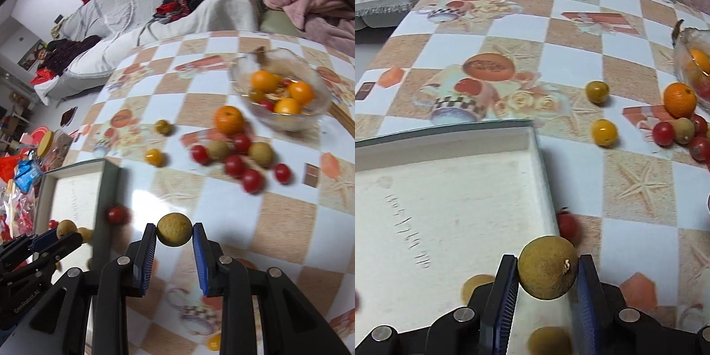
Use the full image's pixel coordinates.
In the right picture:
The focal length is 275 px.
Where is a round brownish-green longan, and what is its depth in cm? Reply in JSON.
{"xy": [548, 267], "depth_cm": 10.6}
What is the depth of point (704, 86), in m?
0.24
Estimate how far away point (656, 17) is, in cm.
33.6
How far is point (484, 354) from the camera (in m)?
0.07
